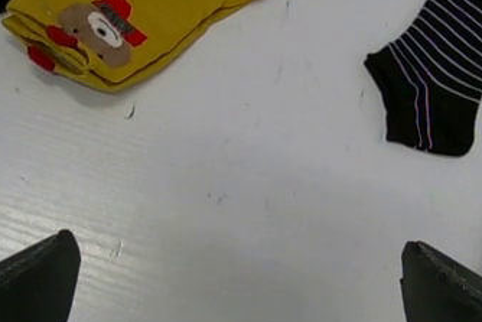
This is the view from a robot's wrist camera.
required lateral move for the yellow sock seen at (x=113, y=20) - left
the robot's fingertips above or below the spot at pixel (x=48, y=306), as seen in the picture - above
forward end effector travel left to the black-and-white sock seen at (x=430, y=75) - 25.8 centimetres
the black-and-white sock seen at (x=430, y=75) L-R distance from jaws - right by 13.2 centimetres
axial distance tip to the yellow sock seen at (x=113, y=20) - 23.1 centimetres
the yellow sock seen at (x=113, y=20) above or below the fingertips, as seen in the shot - above
